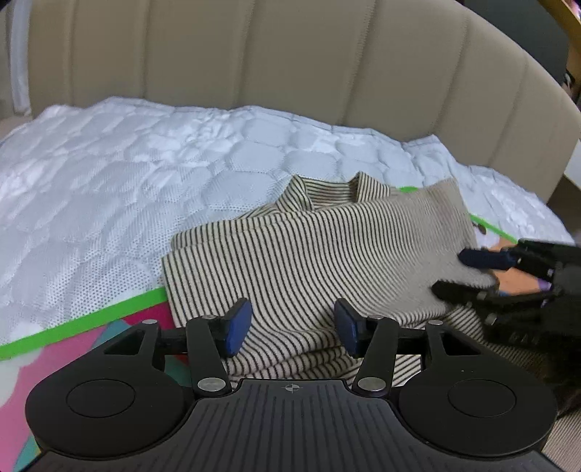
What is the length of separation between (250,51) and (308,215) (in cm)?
35.2

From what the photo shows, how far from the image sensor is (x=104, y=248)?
186mm

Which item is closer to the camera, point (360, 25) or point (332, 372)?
point (332, 372)

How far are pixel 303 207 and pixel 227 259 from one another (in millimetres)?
83

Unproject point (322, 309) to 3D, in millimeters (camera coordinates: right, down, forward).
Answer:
(18, 40, 154)

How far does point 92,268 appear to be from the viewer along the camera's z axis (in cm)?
17.0

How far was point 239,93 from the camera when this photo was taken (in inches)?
16.09

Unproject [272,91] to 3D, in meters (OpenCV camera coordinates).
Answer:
(-0.032, -0.253, 0.409)

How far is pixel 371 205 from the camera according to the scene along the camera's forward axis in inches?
7.81

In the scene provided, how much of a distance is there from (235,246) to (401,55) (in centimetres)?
43.4

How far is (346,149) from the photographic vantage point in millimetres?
385

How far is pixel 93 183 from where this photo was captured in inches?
9.24

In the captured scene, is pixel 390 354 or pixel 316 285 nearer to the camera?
pixel 390 354

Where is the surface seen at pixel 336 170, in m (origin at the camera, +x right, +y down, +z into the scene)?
(0.057, -0.090, 0.335)

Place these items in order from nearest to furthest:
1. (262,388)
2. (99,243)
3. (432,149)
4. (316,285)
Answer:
1. (262,388)
2. (316,285)
3. (99,243)
4. (432,149)

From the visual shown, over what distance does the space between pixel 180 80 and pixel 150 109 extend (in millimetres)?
73

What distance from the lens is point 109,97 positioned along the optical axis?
38.1 cm

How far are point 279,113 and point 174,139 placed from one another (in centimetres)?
18.8

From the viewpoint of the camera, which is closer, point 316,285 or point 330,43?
point 316,285

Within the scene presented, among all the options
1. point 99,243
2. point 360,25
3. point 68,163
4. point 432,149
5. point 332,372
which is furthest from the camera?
point 432,149

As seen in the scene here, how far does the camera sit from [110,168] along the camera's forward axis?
0.841ft

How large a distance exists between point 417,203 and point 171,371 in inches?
9.34

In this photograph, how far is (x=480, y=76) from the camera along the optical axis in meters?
0.354
